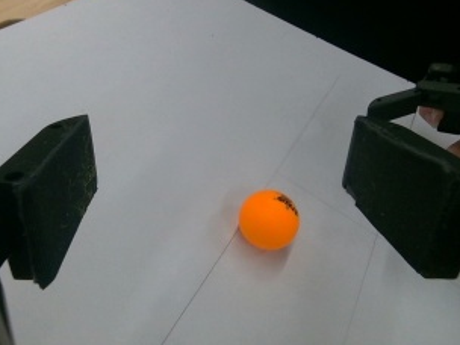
**In the real world, how wide is the ball? Reply in plain English.**
Side to side, the width of the ball is about 3.9cm.

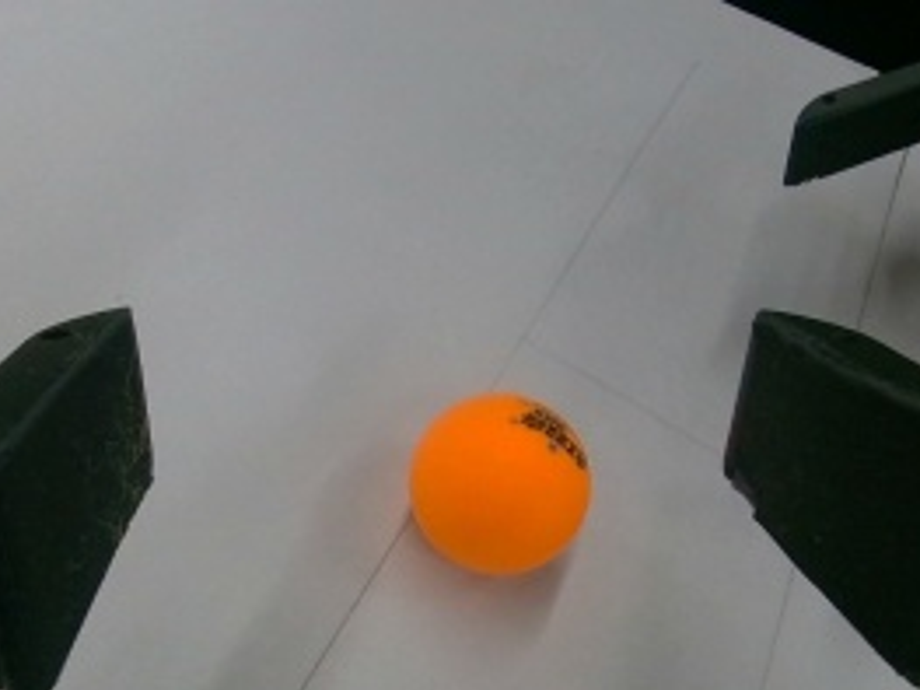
**In the real world, how wide is the orange ping-pong ball? Reply in plain English.**
Side to side, the width of the orange ping-pong ball is about 3.7cm.

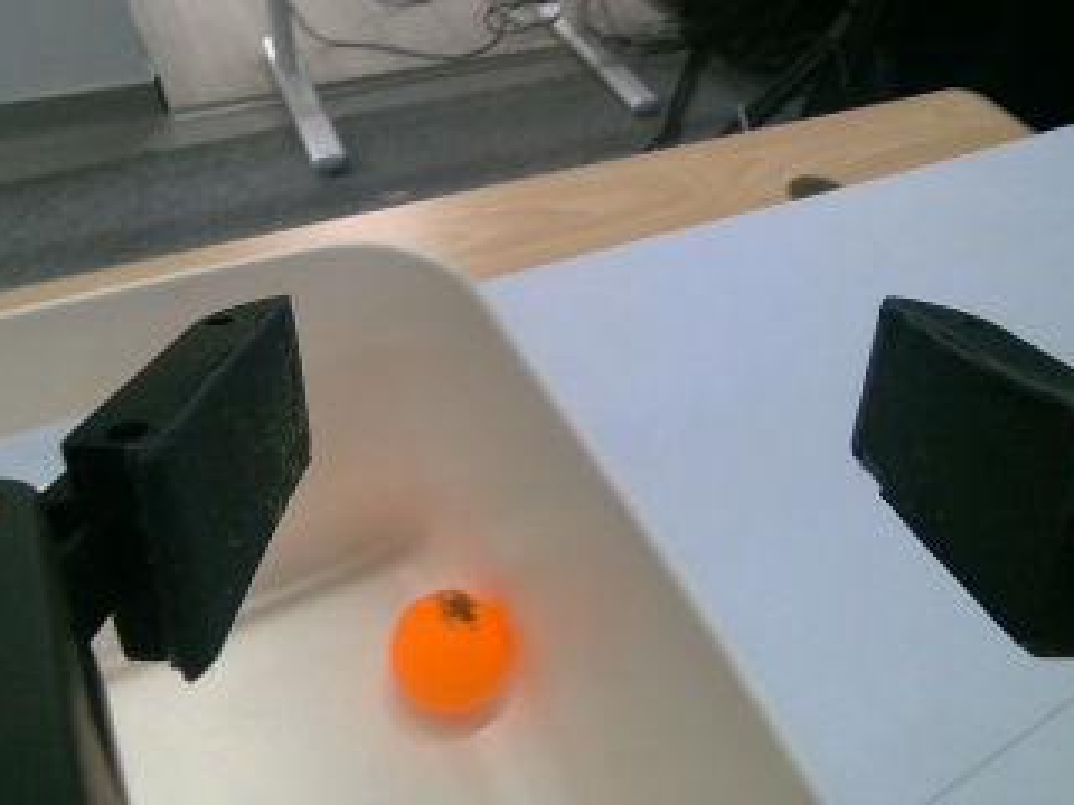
**In the real world, how wide is the orange ball? Reply in plain English.**
Side to side, the width of the orange ball is about 4.2cm.

